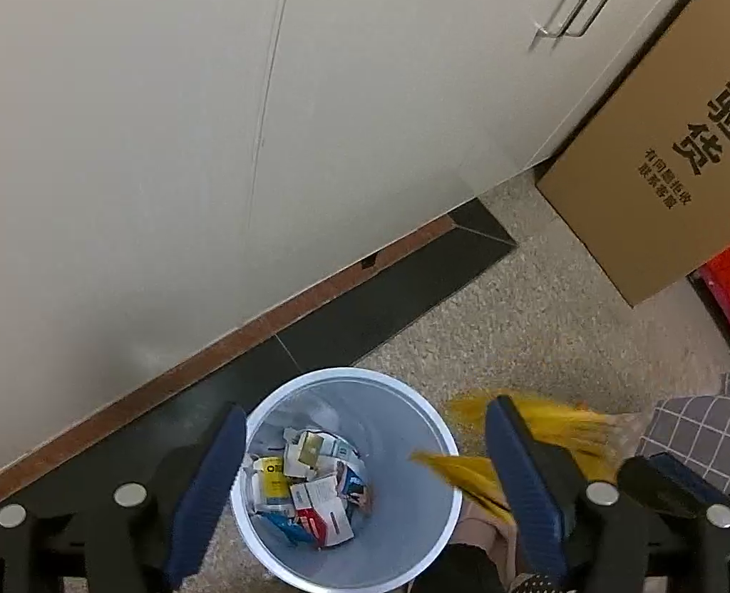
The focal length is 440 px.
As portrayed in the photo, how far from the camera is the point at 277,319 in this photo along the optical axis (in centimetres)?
74.0

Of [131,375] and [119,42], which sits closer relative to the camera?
[119,42]

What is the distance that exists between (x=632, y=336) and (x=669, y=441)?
2.311 feet

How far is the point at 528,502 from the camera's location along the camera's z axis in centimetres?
8.1

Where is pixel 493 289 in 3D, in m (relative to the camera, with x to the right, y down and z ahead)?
(0.273, -0.014, 0.906)

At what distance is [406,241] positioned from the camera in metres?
0.892

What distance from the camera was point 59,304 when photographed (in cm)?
29.8

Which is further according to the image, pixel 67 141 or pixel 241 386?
pixel 241 386

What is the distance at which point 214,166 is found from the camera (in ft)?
0.990

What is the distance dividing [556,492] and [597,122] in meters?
1.050

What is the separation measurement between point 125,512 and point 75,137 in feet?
0.693

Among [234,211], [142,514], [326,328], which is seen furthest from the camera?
[326,328]

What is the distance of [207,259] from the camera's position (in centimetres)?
41.4

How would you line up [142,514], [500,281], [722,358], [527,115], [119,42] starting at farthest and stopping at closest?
1. [722,358]
2. [500,281]
3. [527,115]
4. [119,42]
5. [142,514]

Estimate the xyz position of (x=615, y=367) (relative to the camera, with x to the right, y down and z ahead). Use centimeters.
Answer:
(60.1, 17.1, 92.5)

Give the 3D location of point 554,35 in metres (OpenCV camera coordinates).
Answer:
(0.228, -0.314, 0.425)

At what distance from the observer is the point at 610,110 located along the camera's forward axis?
0.829 meters

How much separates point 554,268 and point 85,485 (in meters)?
1.068

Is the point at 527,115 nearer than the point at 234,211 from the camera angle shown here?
No

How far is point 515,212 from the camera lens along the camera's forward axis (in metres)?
1.033

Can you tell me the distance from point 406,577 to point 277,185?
404 mm

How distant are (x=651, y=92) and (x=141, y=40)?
97.2 cm

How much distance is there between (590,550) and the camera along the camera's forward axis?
0.061 meters
